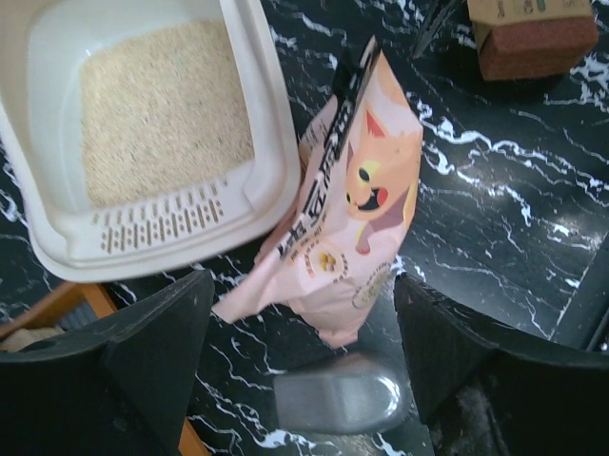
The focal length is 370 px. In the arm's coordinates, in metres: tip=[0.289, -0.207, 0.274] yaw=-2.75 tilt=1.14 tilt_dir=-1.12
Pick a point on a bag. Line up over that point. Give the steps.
Bag: pixel (324, 261)
Spot straight below the gripper: (328, 309)
Gap right in the image: about 0.001 m
Gap up in the image: about 0.033 m
Image right, in the arm's axes = (cos(yaw), sin(yaw)) = (cos(-2.75), sin(-2.75)) = (-0.924, -0.382)
Image up, in the arm's axes = (-sin(yaw), cos(yaw)) = (0.382, -0.924)
Move = gap right * image right + gap up * image up = 0.001 * (-0.924, -0.382) + 0.033 * (0.382, -0.924) = (0.012, -0.031) m
New position = tip + move = (0.289, -0.207) + (0.012, -0.031) = (0.301, -0.238) m
Length of the move = sqrt(0.012^2 + (-0.031)^2) = 0.033 m
Already lined up (within 0.02 m)? 0.033 >= 0.02, so no
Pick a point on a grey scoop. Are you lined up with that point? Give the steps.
Grey scoop: pixel (352, 393)
Spot straight below the gripper: (328, 309)
Gap right in the image: about 0.020 m
Gap up in the image: about -0.074 m
Image right, in the arm's axes = (cos(yaw), sin(yaw)) = (cos(-2.75), sin(-2.75)) = (-0.924, -0.382)
Image up, in the arm's axes = (-sin(yaw), cos(yaw)) = (0.382, -0.924)
Move = gap right * image right + gap up * image up = 0.020 * (-0.924, -0.382) + (-0.074) * (0.382, -0.924) = (-0.047, 0.061) m
New position = tip + move = (0.289, -0.207) + (-0.047, 0.061) = (0.242, -0.146) m
Length of the move = sqrt((-0.047)^2 + 0.061^2) = 0.077 m
Lined up (within 0.02 m)? 0.077 >= 0.02, so no
